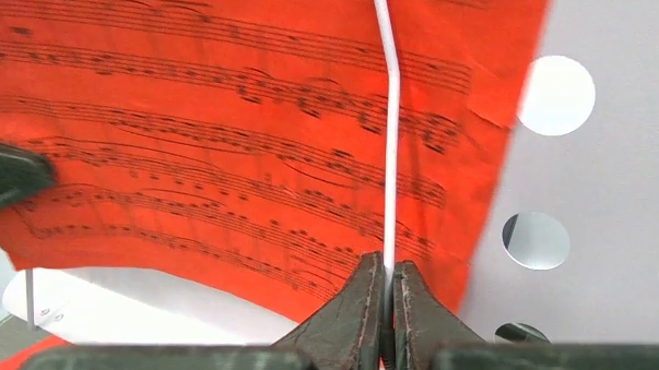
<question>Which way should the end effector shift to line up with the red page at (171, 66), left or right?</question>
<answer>Left.</answer>
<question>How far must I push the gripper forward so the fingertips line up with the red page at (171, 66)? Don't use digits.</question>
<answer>Two inches.</answer>
